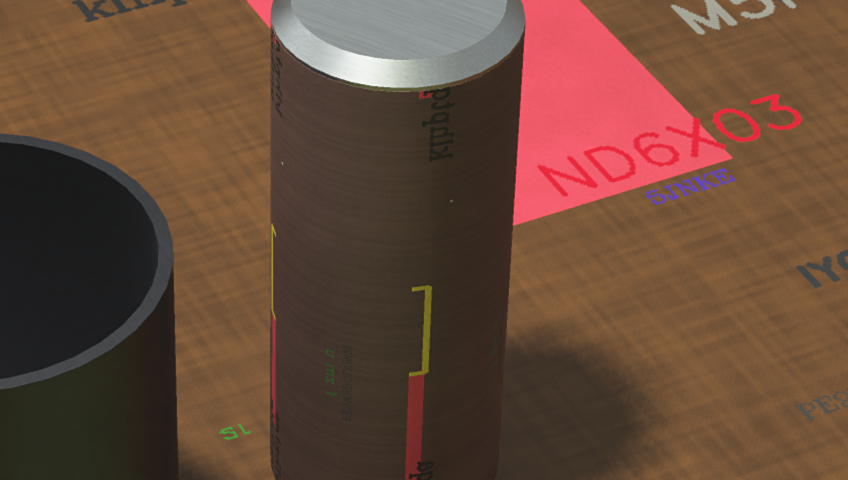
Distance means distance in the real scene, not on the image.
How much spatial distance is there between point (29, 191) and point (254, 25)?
21.1 cm

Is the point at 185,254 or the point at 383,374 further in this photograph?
the point at 185,254

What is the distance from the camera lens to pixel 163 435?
2.145ft

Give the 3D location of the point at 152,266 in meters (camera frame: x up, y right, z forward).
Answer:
(-0.006, -0.057, 0.659)

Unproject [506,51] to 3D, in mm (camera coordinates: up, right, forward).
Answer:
(39, 17, 646)

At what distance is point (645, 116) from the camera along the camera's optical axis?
0.851m

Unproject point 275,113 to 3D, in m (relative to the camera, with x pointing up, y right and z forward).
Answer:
(0.027, -0.031, 0.663)

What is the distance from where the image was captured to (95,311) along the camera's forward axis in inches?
27.18

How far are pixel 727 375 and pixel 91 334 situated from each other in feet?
0.541

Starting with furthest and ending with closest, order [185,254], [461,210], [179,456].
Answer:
1. [185,254]
2. [179,456]
3. [461,210]

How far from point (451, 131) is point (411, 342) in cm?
5.6

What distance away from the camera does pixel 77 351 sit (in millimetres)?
701

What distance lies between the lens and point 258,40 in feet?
2.864

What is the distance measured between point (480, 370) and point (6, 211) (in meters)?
0.109

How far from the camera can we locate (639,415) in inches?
29.78

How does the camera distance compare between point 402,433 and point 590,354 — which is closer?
point 402,433

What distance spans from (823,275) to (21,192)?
225mm

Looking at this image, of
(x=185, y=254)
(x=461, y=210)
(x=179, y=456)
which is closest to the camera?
(x=461, y=210)

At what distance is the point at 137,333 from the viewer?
0.625 meters

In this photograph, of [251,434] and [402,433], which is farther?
[251,434]

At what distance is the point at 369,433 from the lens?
695 mm

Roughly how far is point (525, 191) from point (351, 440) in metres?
0.145

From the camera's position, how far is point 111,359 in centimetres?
62.0
